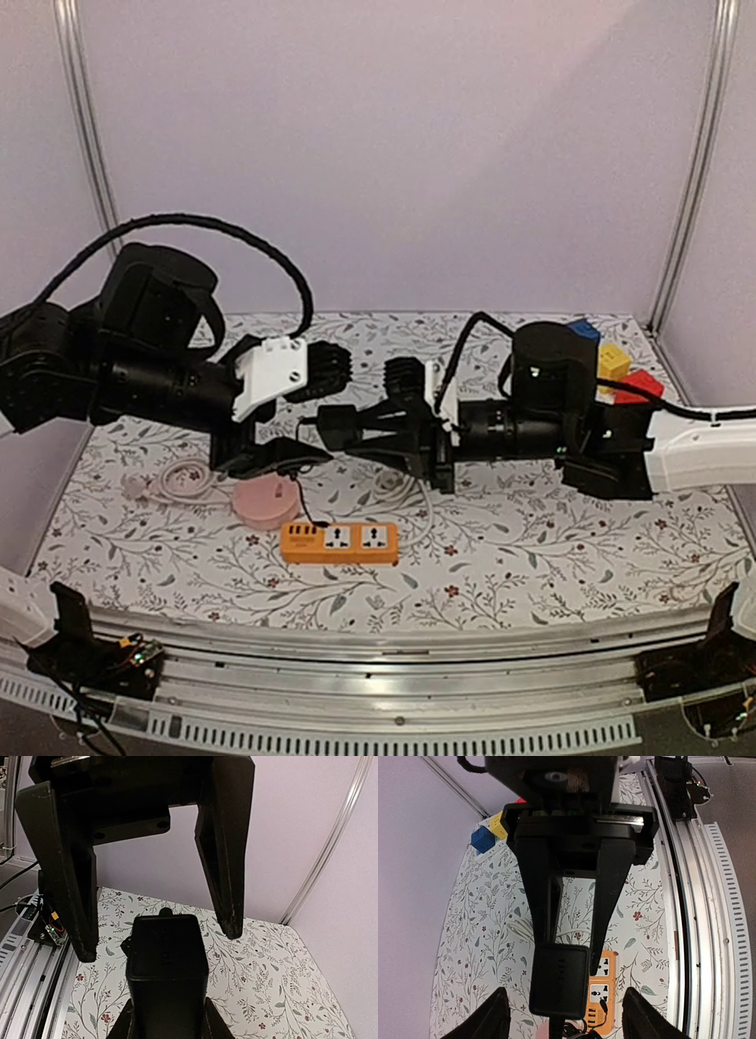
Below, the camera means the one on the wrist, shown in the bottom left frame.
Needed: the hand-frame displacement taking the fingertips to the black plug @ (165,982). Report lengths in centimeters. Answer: Left by 0.1 cm; up by 3.6 cm; back by 1.6 cm
